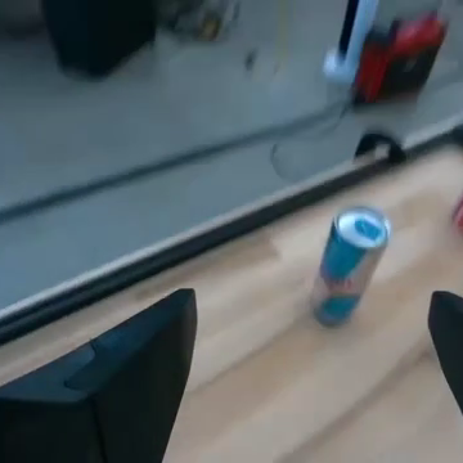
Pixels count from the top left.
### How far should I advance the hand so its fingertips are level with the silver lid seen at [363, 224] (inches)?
That'd be 9.7 inches.

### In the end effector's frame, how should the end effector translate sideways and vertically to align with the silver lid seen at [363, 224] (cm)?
It's 6.4 centimetres to the right and 5.9 centimetres down in the gripper's frame.

